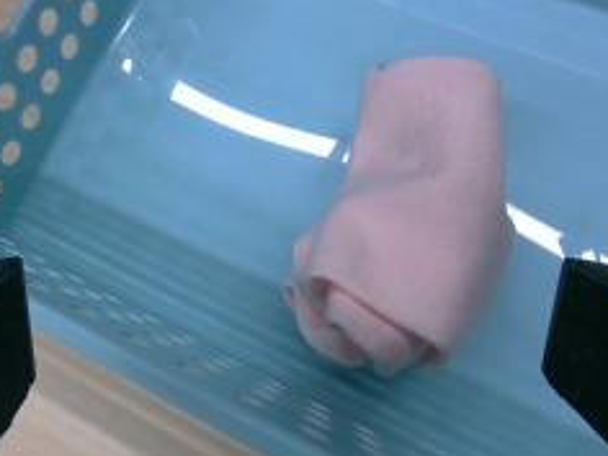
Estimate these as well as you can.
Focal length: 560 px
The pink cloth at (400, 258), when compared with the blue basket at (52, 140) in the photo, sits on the right.
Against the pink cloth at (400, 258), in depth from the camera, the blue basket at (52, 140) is farther.
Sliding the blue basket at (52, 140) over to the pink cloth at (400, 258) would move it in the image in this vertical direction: down.
